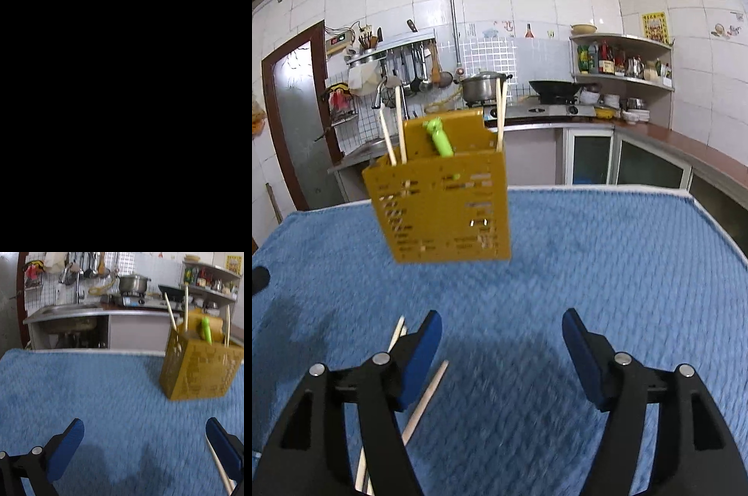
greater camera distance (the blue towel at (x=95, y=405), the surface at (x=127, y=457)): the blue towel at (x=95, y=405)
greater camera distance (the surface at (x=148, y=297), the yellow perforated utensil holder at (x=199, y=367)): the surface at (x=148, y=297)
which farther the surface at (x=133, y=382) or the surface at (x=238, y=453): the surface at (x=133, y=382)
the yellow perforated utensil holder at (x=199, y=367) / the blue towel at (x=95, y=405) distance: 19.6 centimeters
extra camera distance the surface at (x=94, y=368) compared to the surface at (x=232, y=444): 30.1 centimeters
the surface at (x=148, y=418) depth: 24.1 centimeters
